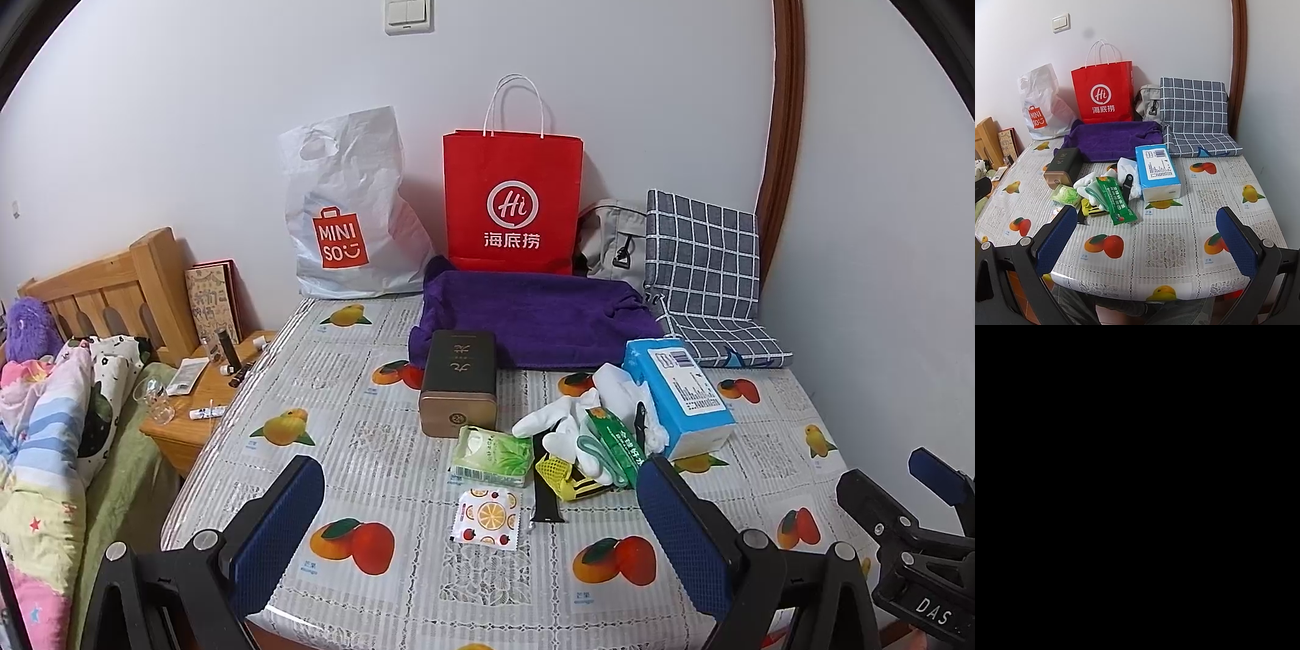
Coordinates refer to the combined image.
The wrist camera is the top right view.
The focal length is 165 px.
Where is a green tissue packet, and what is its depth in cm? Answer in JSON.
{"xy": [1065, 196], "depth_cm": 36.7}
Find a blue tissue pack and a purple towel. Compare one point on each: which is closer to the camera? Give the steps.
Blue tissue pack: pixel (1158, 171), depth ≈ 38.3 cm
Purple towel: pixel (1117, 141), depth ≈ 59.5 cm
Depths: 38.3 < 59.5
Closer: blue tissue pack
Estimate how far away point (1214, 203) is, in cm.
36.8
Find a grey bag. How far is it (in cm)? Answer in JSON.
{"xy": [1148, 104], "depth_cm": 64.1}
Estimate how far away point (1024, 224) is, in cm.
31.4
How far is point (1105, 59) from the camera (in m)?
0.610
